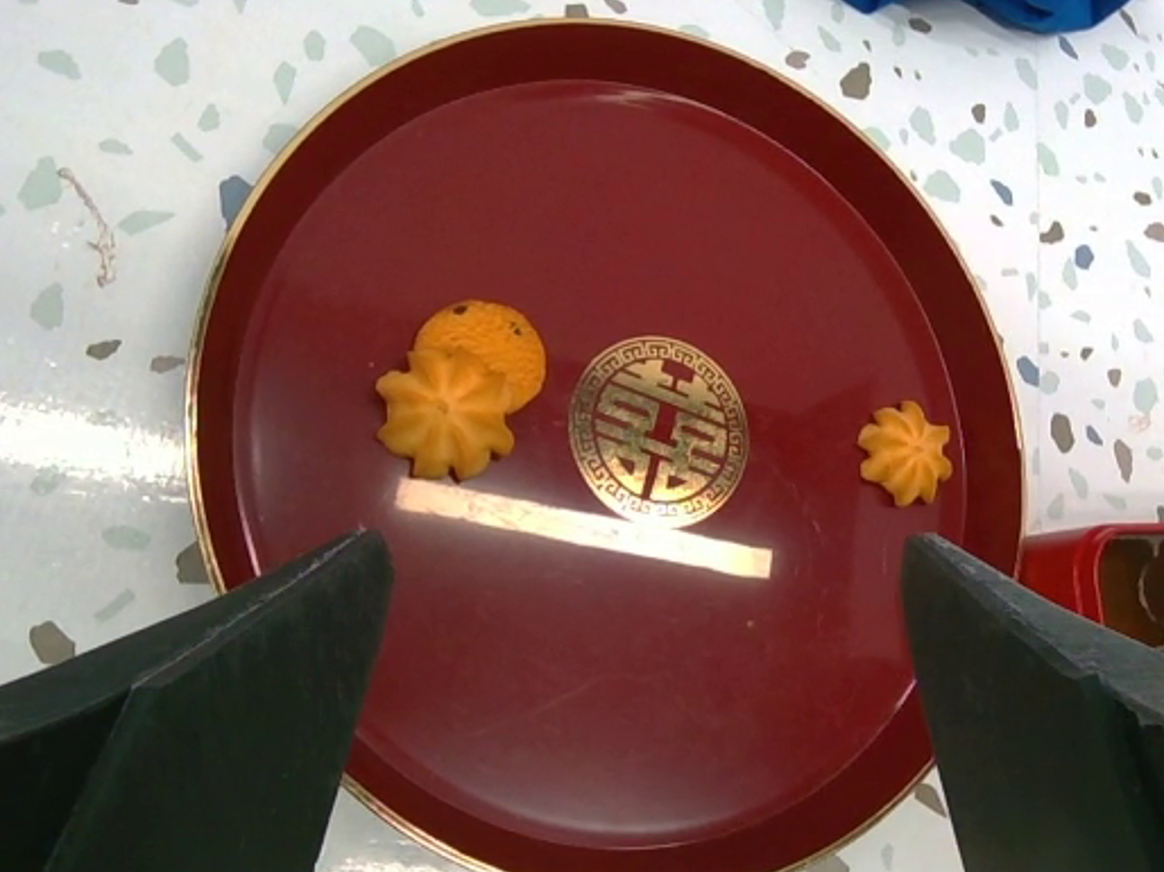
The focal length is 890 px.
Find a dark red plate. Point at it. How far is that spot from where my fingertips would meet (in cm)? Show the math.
Where the fingertips would meet: at (642, 556), depth ≈ 14.8 cm
Dark red plate: at (635, 200), depth ≈ 33.9 cm
Forward = object depth - fingertip depth = 33.9 - 14.8 = 19.1 cm
Right of the fingertips ≈ -1.4 cm
Down from the fingertips ≈ -10.5 cm
Total distance = √(forward² + right² + down²) = √(19.1² + (-1.4)² + (-10.5)²) = 21.8 cm
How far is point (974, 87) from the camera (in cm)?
44.2
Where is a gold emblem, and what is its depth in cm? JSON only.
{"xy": [660, 429], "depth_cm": 32.1}
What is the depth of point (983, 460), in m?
0.370
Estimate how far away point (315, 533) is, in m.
0.266
